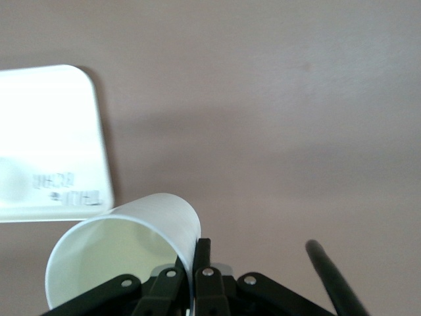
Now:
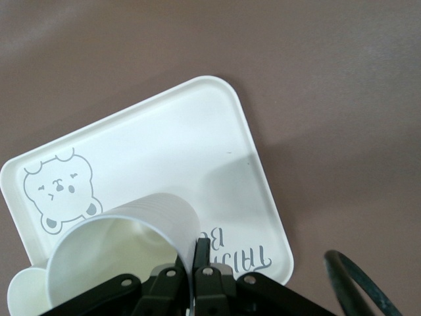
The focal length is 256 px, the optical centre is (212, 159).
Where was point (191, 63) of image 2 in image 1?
[62, 48]
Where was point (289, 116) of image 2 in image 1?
[122, 108]
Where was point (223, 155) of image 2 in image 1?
[75, 122]
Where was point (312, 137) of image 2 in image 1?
[134, 126]
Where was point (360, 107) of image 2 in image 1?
[166, 115]
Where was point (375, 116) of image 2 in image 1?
[174, 124]
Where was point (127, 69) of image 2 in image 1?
[11, 35]
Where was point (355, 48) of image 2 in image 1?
[170, 75]
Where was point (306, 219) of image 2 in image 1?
[122, 179]
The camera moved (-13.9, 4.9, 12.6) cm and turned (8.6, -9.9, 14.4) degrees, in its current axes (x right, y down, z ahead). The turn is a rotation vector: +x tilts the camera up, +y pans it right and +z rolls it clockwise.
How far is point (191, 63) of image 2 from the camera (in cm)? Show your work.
In image 1: (62, 48)
Lens distortion: small
Without the rotation = (62, 48) rotated by (-8.6, 9.9, -14.4) degrees = (106, 128)
Disparity in x = 106 - 191 = -85 px
Pixels from centre = 106 - 212 = -106 px
Depth = (focal length * move right - pixels from centre * move ahead) / disparity = (256 * (-13.9) - (-106) * 12.6) / (-85) = (-3558.4 - (-1335.6)) / (-85) = -2222.8 / (-85) = 26.2 cm
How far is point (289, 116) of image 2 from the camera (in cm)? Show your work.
In image 1: (122, 108)
Lens distortion: small
Without the rotation = (122, 108) rotated by (-8.6, 9.9, -14.4) degrees = (165, 165)
Disparity in x = 165 - 289 = -124 px
Pixels from centre = 165 - 212 = -47 px
Depth = (focal length * move right - pixels from centre * move ahead) / disparity = (256 * (-13.9) - (-47) * 12.6) / (-124) = (-3558.4 - (-592.2)) / (-124) = -2966.2 / (-124) = 23.9 cm
